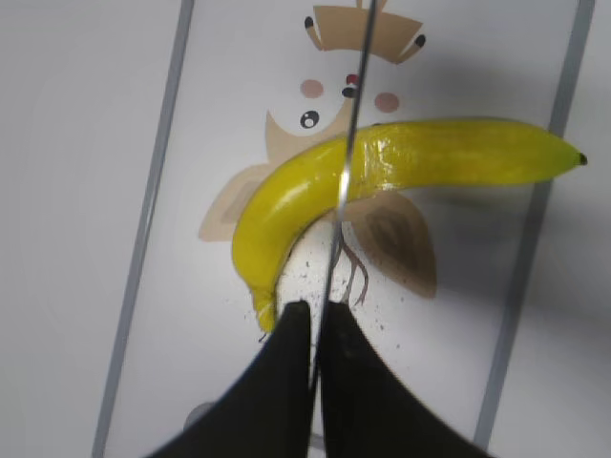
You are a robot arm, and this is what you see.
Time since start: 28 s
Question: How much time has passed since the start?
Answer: 28 seconds have passed since the start.

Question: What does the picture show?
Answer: A yellow banana lies on a pale surface printed with a cartoon animal, with a thin dark rod from the gripper in front of it.

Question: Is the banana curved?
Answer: Yes, the banana is curved.

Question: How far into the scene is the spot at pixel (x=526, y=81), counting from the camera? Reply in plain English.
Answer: The range from the camera to the spot at pixel (x=526, y=81) is 9.8 in.

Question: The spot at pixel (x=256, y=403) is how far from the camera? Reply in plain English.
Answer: The distance between the lens and the spot at pixel (x=256, y=403) is 2.9 in.

